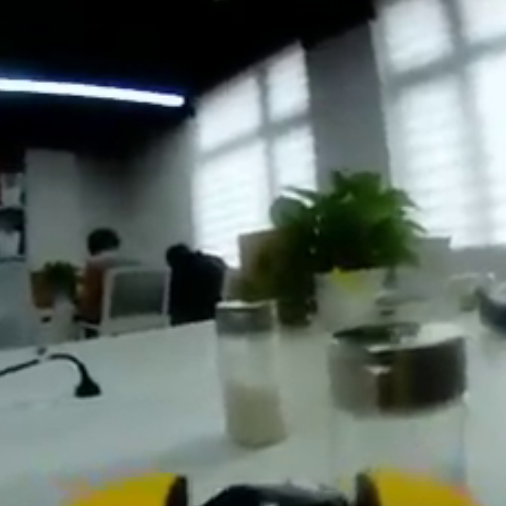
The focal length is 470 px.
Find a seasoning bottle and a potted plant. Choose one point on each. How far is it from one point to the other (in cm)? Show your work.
Seasoning bottle: at (249, 371), depth ≈ 38.2 cm
Potted plant: at (342, 234), depth ≈ 105.0 cm
Offset across the image ≈ 24.4 cm
Depth offset = 105.0 - 38.2 = 66.8 cm
Total distance = √(offset across the image² + depth offset²) = √(24.4² + 66.8²) = 71.1 cm
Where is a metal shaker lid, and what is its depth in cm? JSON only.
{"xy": [391, 367], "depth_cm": 15.1}
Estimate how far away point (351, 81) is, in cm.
301.7
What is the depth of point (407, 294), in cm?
125.3
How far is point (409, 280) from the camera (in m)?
1.263
